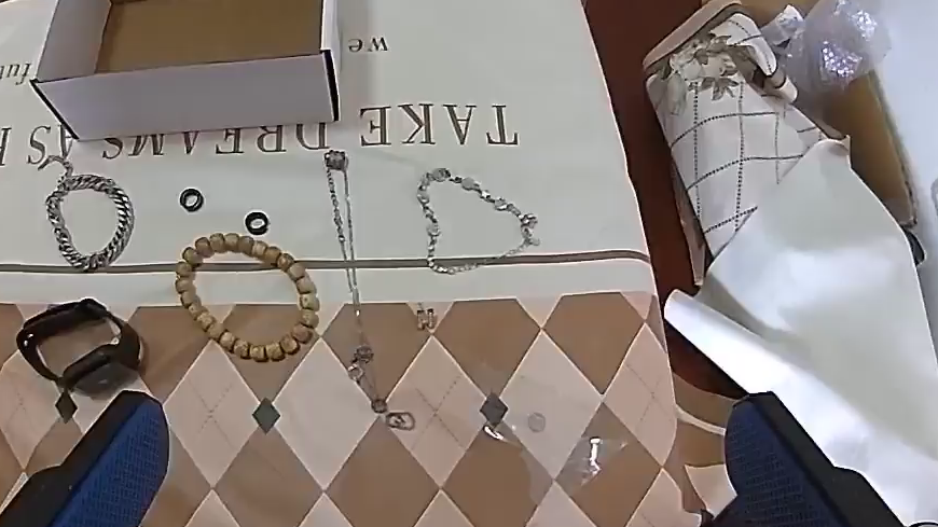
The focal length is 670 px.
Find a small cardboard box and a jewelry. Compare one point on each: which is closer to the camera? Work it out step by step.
Small cardboard box: pixel (203, 21), depth ≈ 42.7 cm
Jewelry: pixel (215, 245), depth ≈ 36.1 cm
Depths: 36.1 < 42.7
Closer to the camera: jewelry
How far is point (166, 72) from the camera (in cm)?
33.4
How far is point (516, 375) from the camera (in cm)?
35.1
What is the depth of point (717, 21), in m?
0.755
